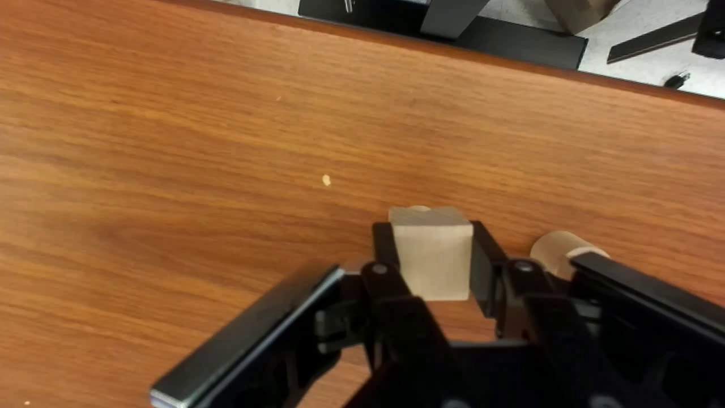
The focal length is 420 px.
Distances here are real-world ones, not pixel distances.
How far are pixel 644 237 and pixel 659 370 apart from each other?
0.450 feet

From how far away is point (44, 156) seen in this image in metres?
0.231

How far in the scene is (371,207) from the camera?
0.741 ft

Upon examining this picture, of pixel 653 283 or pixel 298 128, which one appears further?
pixel 298 128

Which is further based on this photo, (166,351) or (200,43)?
(166,351)

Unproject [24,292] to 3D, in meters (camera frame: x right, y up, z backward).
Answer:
(-0.201, -0.052, -0.247)

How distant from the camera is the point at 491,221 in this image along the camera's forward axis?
0.224 meters

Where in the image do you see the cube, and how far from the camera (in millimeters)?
(433, 263), 164 millimeters

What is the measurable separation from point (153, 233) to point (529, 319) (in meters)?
0.210

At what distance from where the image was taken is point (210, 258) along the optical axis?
0.237 meters

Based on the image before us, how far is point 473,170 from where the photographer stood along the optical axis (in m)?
0.219

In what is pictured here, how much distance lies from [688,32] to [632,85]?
0.499ft

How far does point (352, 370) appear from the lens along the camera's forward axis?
0.805 ft

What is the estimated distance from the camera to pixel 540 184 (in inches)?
8.60

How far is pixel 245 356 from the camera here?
3.55 inches

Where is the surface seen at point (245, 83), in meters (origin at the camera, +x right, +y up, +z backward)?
(-0.062, 0.064, -0.218)

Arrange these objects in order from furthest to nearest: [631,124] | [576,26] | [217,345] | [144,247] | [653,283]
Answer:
[576,26] → [144,247] → [631,124] → [653,283] → [217,345]

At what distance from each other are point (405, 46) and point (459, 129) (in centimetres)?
5.0
